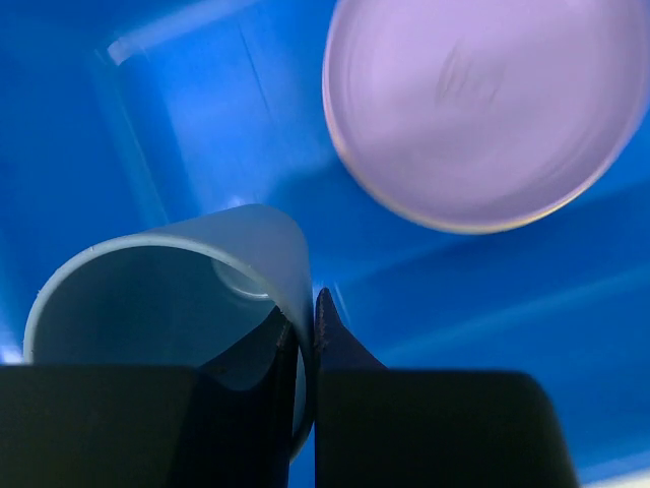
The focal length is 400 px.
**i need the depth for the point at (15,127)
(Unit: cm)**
22.5 cm

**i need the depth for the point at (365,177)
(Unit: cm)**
26.9 cm

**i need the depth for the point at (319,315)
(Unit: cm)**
11.3 cm

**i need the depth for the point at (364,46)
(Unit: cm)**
26.4 cm

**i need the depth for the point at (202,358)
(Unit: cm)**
16.9 cm

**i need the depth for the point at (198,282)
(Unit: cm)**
19.5 cm

